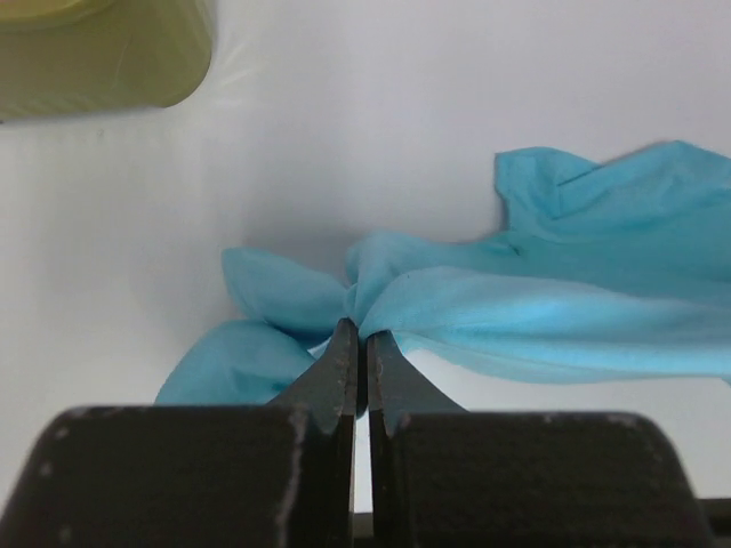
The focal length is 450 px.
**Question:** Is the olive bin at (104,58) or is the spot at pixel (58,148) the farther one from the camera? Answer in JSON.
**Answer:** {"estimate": "spot at pixel (58,148)"}

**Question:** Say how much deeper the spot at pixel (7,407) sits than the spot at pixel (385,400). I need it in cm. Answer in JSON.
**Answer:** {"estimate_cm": 28.3}

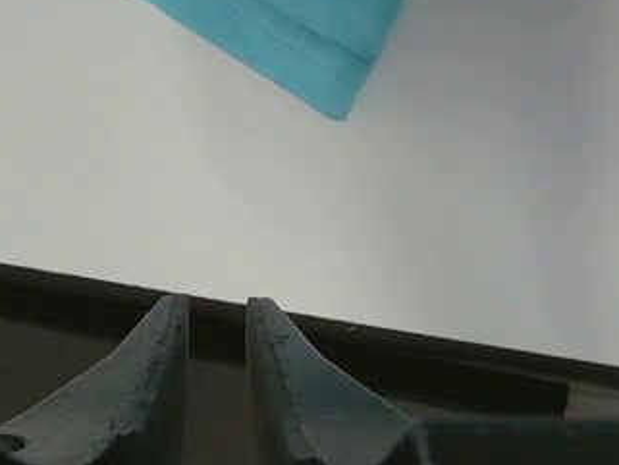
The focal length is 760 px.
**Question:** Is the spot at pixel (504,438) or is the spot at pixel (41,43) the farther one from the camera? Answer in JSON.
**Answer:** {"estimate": "spot at pixel (41,43)"}

